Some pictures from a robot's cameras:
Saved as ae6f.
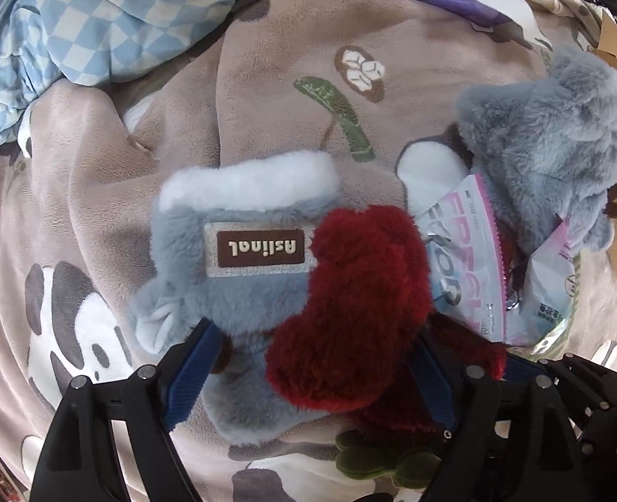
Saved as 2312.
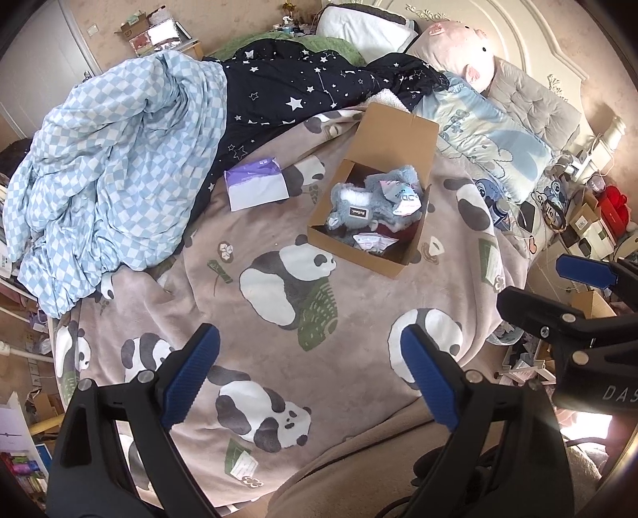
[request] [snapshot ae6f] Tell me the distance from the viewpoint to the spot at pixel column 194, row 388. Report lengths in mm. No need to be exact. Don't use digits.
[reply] Eighty-four millimetres.
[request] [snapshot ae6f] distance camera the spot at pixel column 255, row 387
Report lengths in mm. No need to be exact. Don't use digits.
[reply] One hundred nineteen millimetres.
